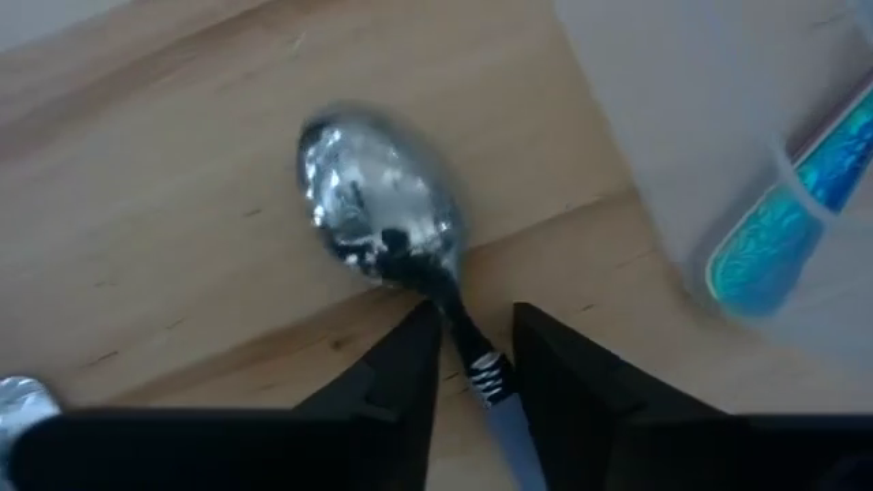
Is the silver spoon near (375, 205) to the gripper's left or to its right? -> Left, that's it.
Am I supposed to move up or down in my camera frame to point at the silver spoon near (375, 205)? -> Up, toward the silver spoon near (375, 205).
